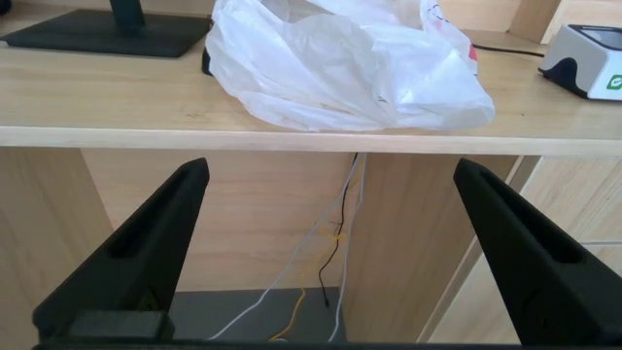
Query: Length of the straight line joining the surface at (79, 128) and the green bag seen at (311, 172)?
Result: This photo doesn't show any green bag.
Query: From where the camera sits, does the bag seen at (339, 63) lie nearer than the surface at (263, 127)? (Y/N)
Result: Y
